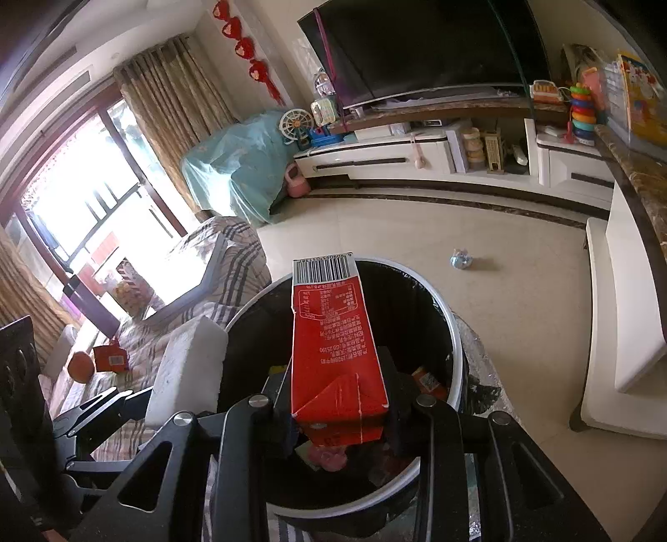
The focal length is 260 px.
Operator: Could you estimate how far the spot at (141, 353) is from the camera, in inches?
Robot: around 12.6 inches
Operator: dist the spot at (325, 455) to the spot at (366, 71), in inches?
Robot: around 62.6 inches
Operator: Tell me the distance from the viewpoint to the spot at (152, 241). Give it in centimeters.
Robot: around 311.0 centimeters
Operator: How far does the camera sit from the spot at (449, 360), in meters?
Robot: around 0.134 meters
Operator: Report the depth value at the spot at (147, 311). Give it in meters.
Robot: around 0.367 meters
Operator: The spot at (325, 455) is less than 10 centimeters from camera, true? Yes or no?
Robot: no
